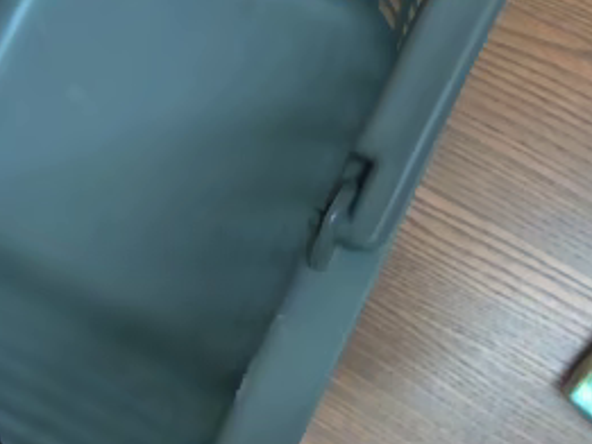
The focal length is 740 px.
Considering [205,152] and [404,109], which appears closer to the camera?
[404,109]

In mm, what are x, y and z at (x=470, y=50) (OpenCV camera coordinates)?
(38, -38, 157)

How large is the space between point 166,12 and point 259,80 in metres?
0.069

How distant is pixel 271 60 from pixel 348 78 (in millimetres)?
46

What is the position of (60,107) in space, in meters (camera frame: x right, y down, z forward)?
(-0.135, -0.067, 0.443)

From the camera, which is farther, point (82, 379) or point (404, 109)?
point (82, 379)

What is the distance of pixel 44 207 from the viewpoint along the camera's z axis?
0.439m

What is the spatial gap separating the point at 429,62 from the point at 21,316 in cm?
34.5

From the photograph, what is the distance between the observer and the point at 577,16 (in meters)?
0.428

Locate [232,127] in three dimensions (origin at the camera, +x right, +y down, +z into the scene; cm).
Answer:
(-3.5, -5.4, 42.9)

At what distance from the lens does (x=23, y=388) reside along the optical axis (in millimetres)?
432

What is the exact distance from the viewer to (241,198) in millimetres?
425

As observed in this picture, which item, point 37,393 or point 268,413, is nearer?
point 268,413

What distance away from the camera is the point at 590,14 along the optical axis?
1.399 ft

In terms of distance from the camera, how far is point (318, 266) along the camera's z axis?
0.535ft

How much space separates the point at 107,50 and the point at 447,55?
1.067ft

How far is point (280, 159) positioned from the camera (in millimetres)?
424

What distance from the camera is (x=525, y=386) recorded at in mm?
414

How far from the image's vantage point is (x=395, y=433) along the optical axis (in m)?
0.423

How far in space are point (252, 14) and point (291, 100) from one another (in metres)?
0.057

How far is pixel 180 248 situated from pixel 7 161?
113 mm
